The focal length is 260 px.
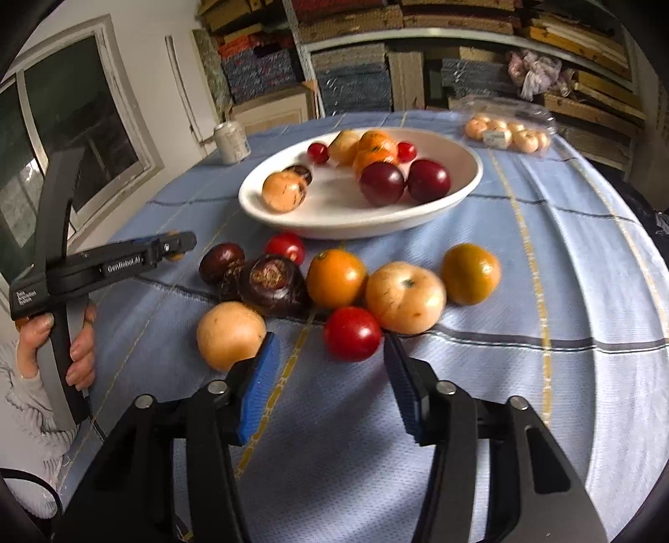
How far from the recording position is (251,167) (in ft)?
1.40

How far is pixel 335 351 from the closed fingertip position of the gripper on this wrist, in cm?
0.4

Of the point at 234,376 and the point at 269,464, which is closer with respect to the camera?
the point at 234,376

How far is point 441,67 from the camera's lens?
897mm

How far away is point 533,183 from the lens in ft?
0.73

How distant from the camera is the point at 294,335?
0.16m

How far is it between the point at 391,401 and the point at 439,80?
1463 mm

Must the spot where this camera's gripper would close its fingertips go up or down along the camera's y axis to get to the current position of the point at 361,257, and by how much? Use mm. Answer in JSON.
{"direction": "up", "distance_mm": 50}

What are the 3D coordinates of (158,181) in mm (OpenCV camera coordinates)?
(-957, -520, 1126)

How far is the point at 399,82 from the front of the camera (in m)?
1.00

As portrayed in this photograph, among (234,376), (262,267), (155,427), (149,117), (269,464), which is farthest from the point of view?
(149,117)

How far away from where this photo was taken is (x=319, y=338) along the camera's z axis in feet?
0.51

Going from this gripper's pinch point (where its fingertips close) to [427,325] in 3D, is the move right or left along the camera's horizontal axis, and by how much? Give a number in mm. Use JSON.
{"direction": "right", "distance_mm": 50}

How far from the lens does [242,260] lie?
195 millimetres

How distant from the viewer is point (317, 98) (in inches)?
44.80

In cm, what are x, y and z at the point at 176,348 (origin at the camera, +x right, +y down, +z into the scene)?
(-12.2, 5.8, 17.2)

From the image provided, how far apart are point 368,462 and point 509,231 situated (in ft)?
0.67

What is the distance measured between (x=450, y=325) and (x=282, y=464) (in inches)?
4.82

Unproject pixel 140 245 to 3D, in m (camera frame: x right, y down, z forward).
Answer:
(-0.132, -0.020, 0.142)

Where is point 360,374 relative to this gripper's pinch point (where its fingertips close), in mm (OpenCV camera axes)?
(15, 18, 5)

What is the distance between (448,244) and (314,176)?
19.1 centimetres

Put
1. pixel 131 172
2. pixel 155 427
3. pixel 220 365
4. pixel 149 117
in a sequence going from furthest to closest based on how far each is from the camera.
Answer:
pixel 131 172, pixel 149 117, pixel 220 365, pixel 155 427

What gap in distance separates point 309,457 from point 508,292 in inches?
6.21

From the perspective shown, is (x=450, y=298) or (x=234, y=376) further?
(x=450, y=298)

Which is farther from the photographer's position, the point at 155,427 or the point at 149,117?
the point at 149,117

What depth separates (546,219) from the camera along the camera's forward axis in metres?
0.18

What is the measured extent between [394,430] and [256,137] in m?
0.72
